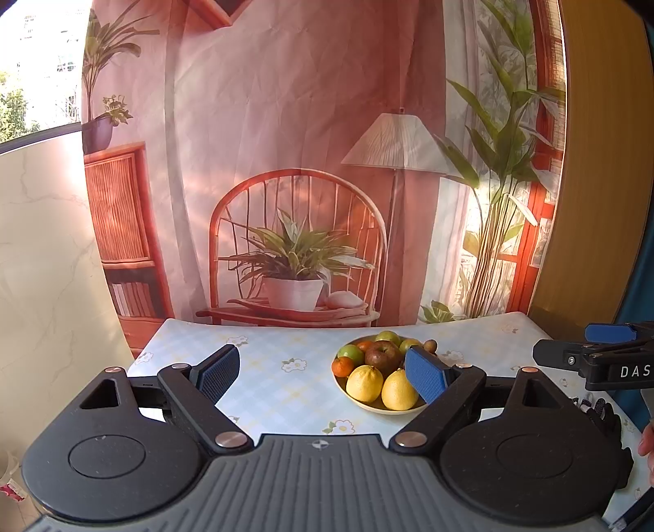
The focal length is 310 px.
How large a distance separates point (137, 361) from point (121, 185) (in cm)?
39.7

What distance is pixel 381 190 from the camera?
62.4 cm

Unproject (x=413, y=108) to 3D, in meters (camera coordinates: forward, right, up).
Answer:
(0.545, 0.194, 0.347)

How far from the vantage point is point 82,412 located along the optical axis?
0.184 feet

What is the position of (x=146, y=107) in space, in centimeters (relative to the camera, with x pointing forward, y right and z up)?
(50.7, -37.4, 36.3)

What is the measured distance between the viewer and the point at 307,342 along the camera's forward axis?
598 mm

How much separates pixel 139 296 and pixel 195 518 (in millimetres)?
807

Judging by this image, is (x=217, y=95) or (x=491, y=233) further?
(x=491, y=233)

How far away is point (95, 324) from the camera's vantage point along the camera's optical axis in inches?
32.61

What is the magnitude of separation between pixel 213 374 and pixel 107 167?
2.295ft

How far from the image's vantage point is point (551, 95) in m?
0.505

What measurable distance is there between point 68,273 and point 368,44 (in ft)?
3.398

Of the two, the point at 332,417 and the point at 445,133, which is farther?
the point at 445,133

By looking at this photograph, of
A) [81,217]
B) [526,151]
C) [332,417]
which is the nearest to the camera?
[332,417]

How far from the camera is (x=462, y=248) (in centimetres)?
70.1

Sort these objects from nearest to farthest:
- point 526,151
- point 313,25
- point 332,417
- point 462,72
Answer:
point 332,417 → point 313,25 → point 462,72 → point 526,151

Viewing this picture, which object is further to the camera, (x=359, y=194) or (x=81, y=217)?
(x=81, y=217)

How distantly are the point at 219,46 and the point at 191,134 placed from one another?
0.203 meters

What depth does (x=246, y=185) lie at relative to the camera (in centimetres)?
60.6

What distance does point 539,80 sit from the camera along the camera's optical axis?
49.3 cm

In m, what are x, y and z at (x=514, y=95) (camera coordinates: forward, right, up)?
(0.524, 0.464, 0.430)

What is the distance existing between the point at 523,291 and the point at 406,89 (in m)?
0.645

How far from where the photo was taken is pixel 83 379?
2.635ft
